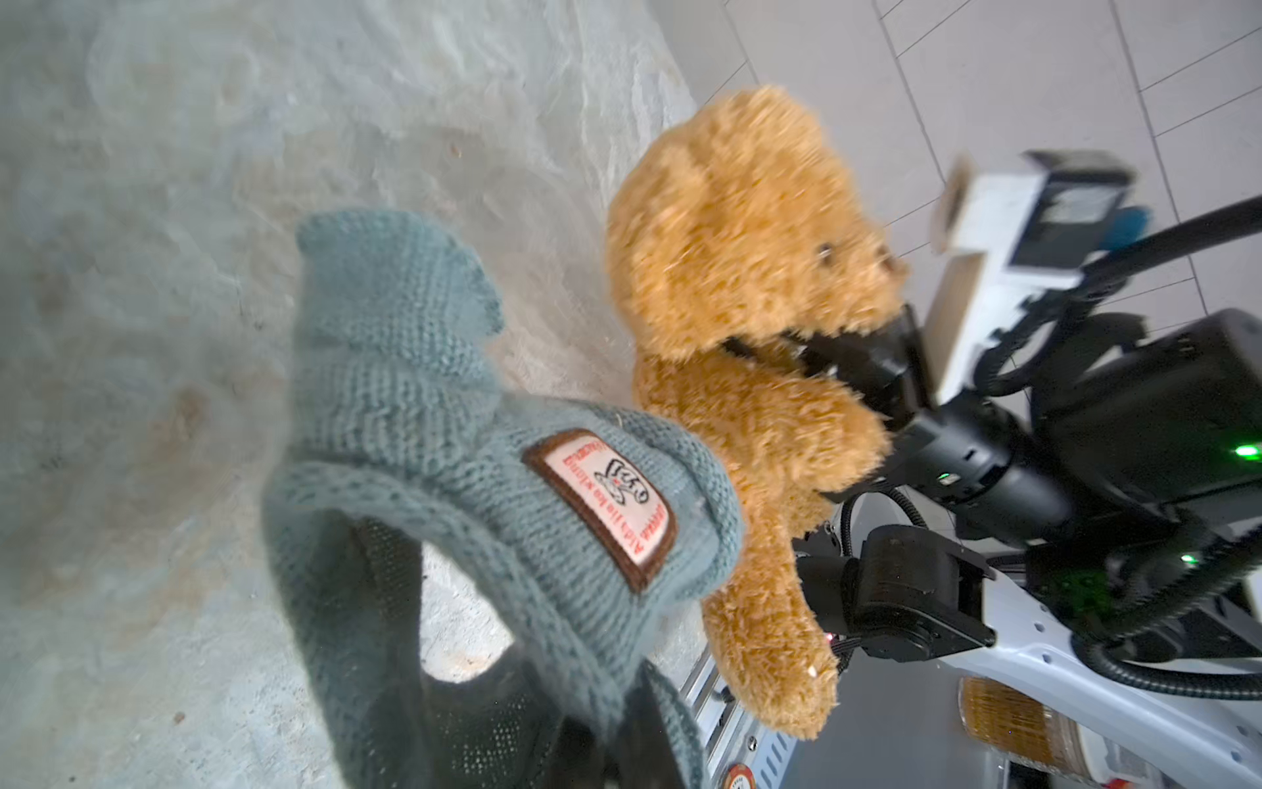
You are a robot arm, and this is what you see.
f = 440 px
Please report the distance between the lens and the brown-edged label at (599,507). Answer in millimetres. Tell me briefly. The distance between the lens and the brown-edged label at (599,507) is 85 millimetres.
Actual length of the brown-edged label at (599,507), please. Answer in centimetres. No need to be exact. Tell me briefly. Lengthwise, the brown-edged label at (599,507) comes in at around 3 centimetres.
